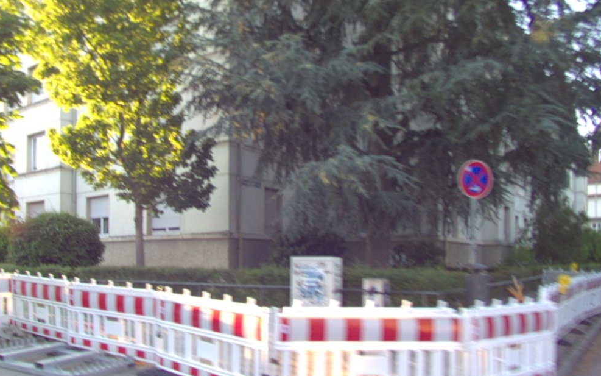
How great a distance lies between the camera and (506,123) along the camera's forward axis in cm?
1250

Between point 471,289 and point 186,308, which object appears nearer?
point 186,308

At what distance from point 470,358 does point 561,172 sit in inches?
448

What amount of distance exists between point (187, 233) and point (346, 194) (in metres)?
8.53

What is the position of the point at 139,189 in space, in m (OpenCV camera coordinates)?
(-4.13, 0.00, 15.36)

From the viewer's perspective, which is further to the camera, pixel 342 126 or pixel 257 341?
pixel 342 126

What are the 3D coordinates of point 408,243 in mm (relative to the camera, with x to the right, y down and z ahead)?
(3343, 1750, 20268)

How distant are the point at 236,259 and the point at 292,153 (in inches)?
246

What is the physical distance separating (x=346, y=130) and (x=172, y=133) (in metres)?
4.44

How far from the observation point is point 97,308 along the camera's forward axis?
839 centimetres

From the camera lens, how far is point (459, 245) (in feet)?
85.4

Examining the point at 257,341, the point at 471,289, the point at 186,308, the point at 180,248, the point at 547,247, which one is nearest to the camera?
the point at 257,341

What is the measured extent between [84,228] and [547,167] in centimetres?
1223

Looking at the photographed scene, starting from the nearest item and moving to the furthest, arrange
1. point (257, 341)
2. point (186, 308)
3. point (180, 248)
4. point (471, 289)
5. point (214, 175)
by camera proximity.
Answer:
point (257, 341) < point (186, 308) < point (471, 289) < point (214, 175) < point (180, 248)

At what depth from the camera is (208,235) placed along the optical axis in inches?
799

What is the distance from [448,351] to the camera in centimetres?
670

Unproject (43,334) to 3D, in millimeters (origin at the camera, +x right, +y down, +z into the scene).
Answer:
(-4204, 2329, 9306)

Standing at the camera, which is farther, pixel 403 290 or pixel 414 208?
pixel 414 208

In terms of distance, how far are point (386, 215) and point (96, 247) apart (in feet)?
28.5

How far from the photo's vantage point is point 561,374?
8.19 meters

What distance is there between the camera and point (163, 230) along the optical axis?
22.0 meters

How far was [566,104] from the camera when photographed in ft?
45.2

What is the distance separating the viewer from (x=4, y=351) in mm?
8576
